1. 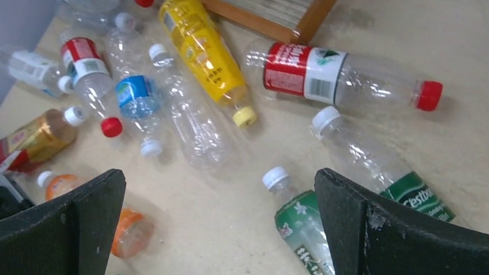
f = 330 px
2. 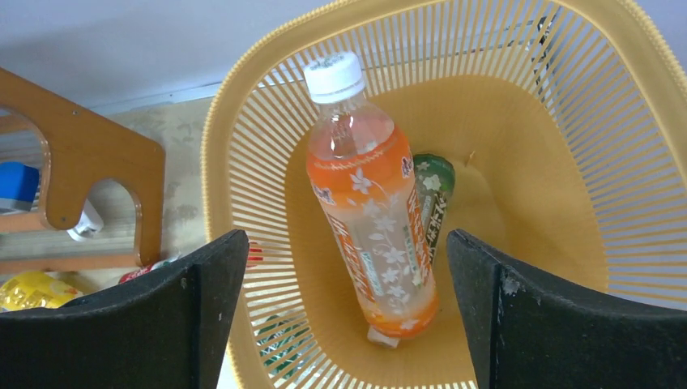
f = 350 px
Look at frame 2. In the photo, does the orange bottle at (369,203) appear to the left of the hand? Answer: nope
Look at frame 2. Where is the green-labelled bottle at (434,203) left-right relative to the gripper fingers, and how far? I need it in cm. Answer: right: 9.2 centimetres
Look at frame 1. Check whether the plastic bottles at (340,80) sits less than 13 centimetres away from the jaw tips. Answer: nope
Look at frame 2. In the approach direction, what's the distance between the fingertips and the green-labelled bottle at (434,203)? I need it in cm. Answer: 15.1 centimetres
